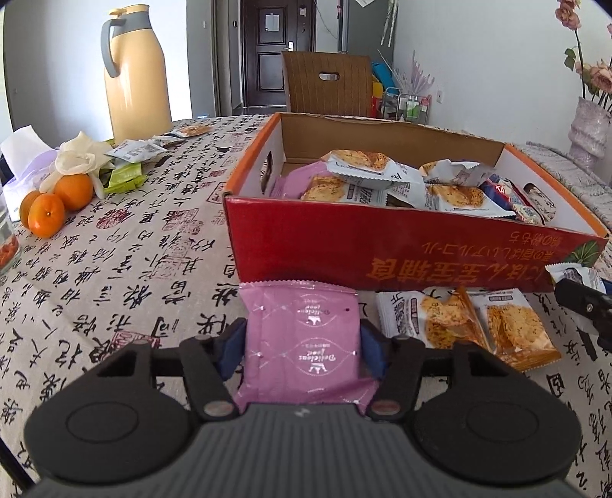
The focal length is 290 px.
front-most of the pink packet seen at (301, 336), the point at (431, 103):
pink packet seen at (301, 336)
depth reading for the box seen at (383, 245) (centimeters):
17
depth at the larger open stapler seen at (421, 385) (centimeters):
no larger open stapler in this image
